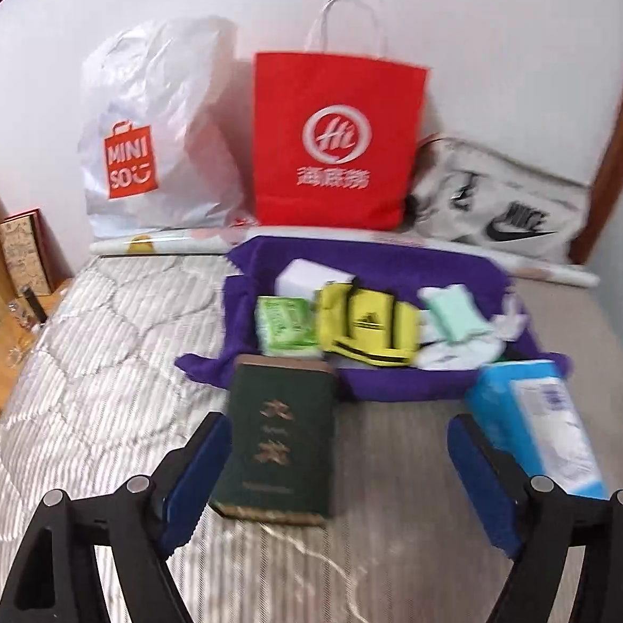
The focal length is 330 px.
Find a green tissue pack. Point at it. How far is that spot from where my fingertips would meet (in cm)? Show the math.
Where the fingertips would meet: pixel (339, 414), depth ~ 13.1 cm
Green tissue pack: pixel (287, 322), depth ~ 29.5 cm
Ahead = object depth - fingertip depth = 29.5 - 13.1 = 16.4 cm
Right of the fingertips ~ -4.7 cm
Down from the fingertips ~ -4.0 cm
Total distance = sqrt(ahead**2 + right**2 + down**2) = sqrt(16.4**2 + (-4.7)**2 + (-4.0)**2) = 17.5 cm
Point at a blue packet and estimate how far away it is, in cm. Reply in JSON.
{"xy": [537, 423], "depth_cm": 23.6}
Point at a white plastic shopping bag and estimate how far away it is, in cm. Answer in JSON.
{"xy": [152, 140], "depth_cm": 30.6}
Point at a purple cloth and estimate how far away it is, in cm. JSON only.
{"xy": [398, 380], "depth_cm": 28.8}
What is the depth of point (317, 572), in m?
0.197
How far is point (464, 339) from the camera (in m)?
0.327
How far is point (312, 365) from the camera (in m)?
0.253
